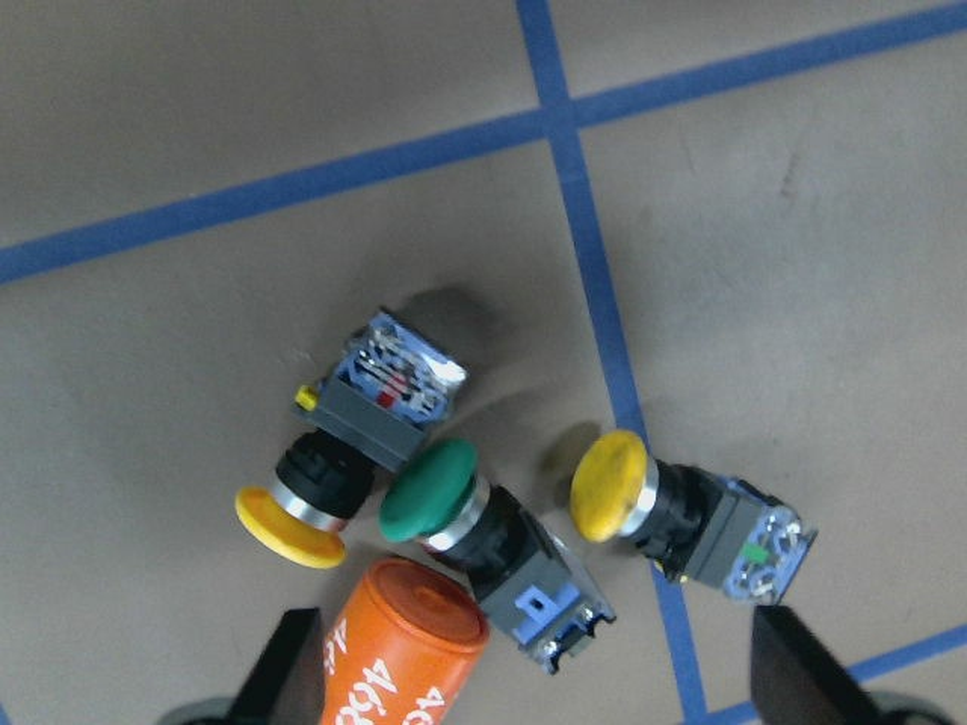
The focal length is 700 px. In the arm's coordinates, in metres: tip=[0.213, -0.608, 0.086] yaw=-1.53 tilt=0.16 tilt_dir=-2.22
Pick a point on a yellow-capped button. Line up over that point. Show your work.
Yellow-capped button: pixel (612, 468)
Where the gripper would land: (505, 515)
Gap right in the image ≈ 0.035 m
Gap up in the image ≈ 0.011 m
Image right, in the arm's axes = (cos(yaw), sin(yaw)) = (cos(-1.53), sin(-1.53)) = (0.041, -0.999)
Image up, in the arm's axes = (-sin(yaw), cos(yaw)) = (0.999, 0.041)
Move = gap right · image right + gap up · image up = 0.035 · (0.041, -0.999) + 0.011 · (0.999, 0.041) = (0.012, -0.035) m
New position = tip + move = (0.213, -0.608) + (0.012, -0.035) = (0.225, -0.643) m
Distance to move = √(0.012² + (-0.035)²) = 0.037 m
Lined up already (within 0.02 m)? 0.037 ≥ 0.02, so no
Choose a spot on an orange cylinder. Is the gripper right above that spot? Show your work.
Orange cylinder: pixel (408, 638)
Where the gripper would land: (505, 515)
Gap right in the image ≈ -0.030 m
Gap up in the image ≈ -0.032 m
Image right, in the arm's axes = (cos(yaw), sin(yaw)) = (cos(-1.53), sin(-1.53)) = (0.041, -0.999)
Image up, in the arm's axes = (-sin(yaw), cos(yaw)) = (0.999, 0.041)
Move = gap right · image right + gap up · image up = -0.030 · (0.041, -0.999) + (-0.032) · (0.999, 0.041) = (-0.033, 0.029) m
New position = tip + move = (0.213, -0.608) + (-0.033, 0.029) = (0.180, -0.579) m
Distance to move = √((-0.033)² + 0.029²) = 0.044 m
Lined up (within 0.02 m)? 0.044 ≥ 0.02, so no
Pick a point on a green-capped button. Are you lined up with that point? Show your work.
Green-capped button: pixel (431, 490)
Where the gripper would land: (505, 515)
Gap right in the image ≈ -0.023 m
Gap up in the image ≈ 0.012 m
Image right, in the arm's axes = (cos(yaw), sin(yaw)) = (cos(-1.53), sin(-1.53)) = (0.041, -0.999)
Image up, in the arm's axes = (-sin(yaw), cos(yaw)) = (0.999, 0.041)
Move = gap right · image right + gap up · image up = -0.023 · (0.041, -0.999) + 0.012 · (0.999, 0.041) = (0.011, 0.023) m
New position = tip + move = (0.213, -0.608) + (0.011, 0.023) = (0.224, -0.585) m
Distance to move = √(0.011² + 0.023²) = 0.025 m
Lined up (within 0.02 m)? 0.025 ≥ 0.02, so no
